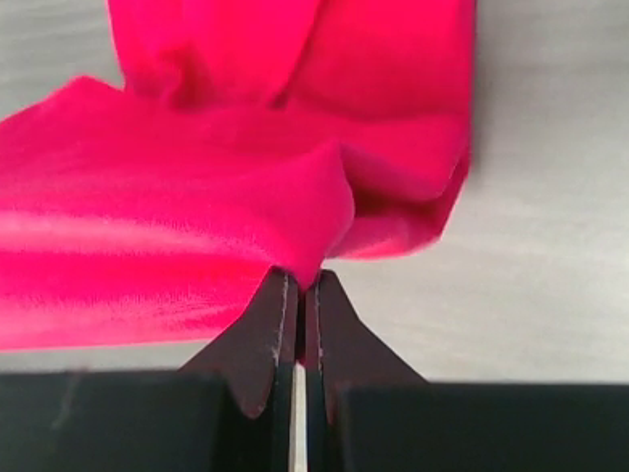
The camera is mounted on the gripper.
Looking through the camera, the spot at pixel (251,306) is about 0.114 metres away.
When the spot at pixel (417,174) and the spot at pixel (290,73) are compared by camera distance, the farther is the spot at pixel (290,73).
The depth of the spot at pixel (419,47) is 0.277 metres.
